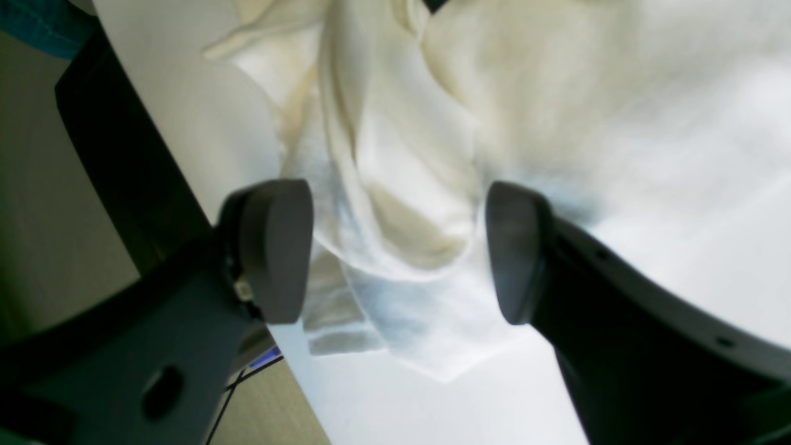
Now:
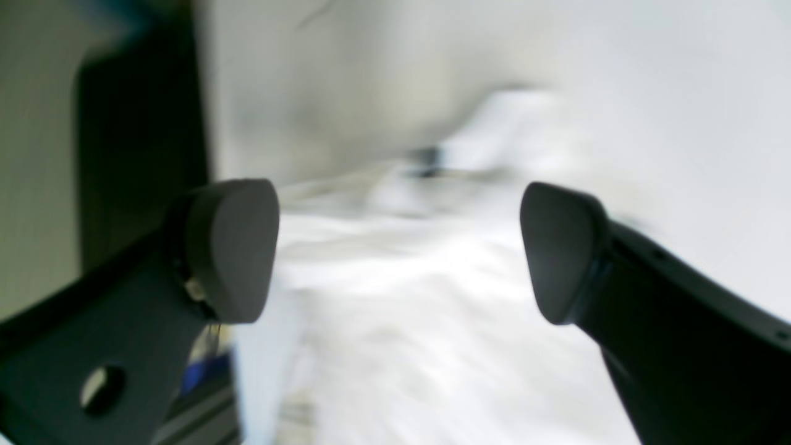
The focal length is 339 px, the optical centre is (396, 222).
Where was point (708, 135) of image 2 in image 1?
out of view
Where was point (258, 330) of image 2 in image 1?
[216, 174]
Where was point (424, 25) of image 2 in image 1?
out of view
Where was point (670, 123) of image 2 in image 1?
out of view
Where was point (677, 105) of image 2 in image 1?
out of view
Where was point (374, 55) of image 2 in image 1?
out of view
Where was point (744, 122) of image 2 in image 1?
out of view
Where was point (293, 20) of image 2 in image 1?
out of view
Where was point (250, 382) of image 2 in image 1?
hidden
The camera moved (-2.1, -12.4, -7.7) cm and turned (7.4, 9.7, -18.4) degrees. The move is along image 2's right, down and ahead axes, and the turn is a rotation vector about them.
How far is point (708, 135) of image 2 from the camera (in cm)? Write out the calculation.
In image 1: out of view, so can't triangulate
Estimated depth ≈ 21.4 cm
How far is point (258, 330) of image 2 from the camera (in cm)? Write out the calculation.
In image 1: (216, 174)
Lens distortion: small
With the camera's turn undone = (216, 174) rotated by (-7.4, -9.7, 18.4) degrees = (161, 146)
Shift in y = 146 - 330 = -184 px
Pixels from centre = 146 - 222 = -76 px
Depth = (focal length × move down - pixels from centre × move ahead) / shift = (339 × (-12.4) - (-76) × (-7.7)) / (-184) = (-4203.6 - 585.2) / (-184) = -4788.8 / (-184) = 26.0 cm
